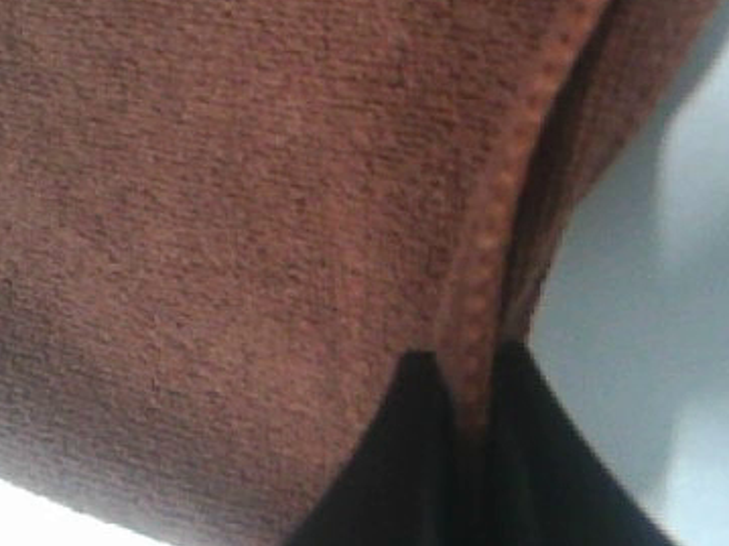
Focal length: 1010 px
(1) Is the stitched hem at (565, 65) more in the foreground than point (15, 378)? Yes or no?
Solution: yes
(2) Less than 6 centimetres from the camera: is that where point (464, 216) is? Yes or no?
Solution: no
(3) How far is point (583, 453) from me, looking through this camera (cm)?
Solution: 9.3 centimetres
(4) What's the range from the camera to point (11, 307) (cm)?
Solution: 14.9 centimetres
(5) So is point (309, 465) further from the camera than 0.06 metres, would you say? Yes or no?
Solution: yes
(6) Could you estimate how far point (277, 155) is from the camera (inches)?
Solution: 4.8 inches
